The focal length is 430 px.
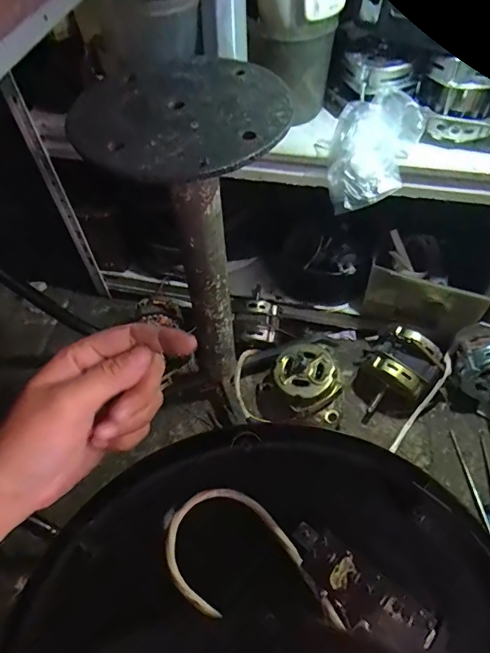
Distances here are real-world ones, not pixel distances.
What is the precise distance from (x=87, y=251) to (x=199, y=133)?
57.5 cm

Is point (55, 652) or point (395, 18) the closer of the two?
point (55, 652)

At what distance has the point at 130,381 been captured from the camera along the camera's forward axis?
0.257 meters

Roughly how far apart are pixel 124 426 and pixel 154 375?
36 mm

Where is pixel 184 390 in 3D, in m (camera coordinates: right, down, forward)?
(-0.117, 0.125, 0.841)

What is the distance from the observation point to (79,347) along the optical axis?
0.257 m

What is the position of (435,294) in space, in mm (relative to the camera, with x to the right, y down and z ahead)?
(331, -56, 752)

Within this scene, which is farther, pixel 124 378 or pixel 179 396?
pixel 179 396

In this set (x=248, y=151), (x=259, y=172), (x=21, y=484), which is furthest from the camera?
(x=259, y=172)

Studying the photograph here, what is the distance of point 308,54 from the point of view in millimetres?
601

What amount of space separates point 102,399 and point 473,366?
68.3 cm

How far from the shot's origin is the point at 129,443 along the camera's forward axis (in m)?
0.279

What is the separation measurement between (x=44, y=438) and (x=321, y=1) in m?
0.609

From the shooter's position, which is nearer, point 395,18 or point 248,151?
point 248,151

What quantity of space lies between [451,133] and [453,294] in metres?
0.279

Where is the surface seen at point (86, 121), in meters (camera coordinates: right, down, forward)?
(-0.161, -0.208, 0.440)

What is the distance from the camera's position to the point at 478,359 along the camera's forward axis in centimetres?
73.6

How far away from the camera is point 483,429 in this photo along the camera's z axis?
79.5 cm

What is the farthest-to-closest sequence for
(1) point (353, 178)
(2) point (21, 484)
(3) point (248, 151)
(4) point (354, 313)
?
(4) point (354, 313)
(1) point (353, 178)
(3) point (248, 151)
(2) point (21, 484)

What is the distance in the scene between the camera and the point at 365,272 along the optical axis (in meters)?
0.830

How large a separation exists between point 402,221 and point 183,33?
0.480 meters

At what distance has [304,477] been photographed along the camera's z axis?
0.301 m

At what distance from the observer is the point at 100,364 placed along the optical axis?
10.03 inches
